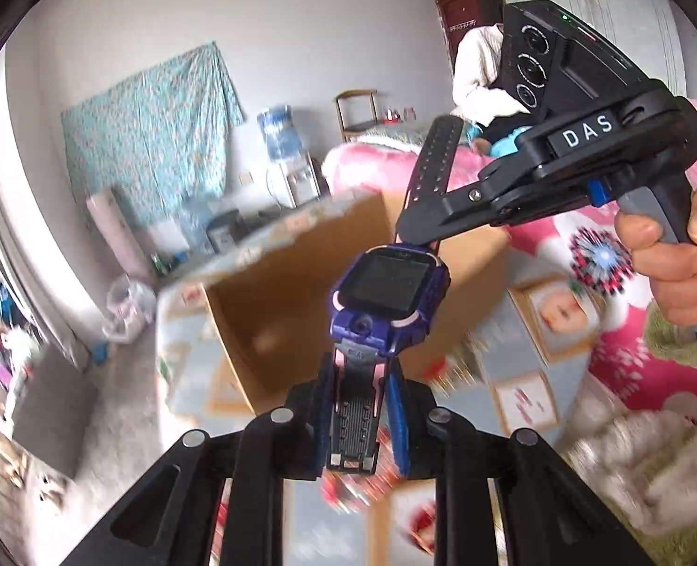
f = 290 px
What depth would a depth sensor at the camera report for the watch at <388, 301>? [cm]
Maybe 11 cm.
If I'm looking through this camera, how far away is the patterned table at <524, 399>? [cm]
It's about 24 cm away.
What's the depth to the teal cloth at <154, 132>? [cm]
Maybe 144 cm.
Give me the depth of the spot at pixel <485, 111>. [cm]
Approximately 87 cm.
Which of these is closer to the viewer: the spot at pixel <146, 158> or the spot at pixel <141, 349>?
The spot at pixel <141, 349> is the nearer one.
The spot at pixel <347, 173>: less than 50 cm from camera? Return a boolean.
False
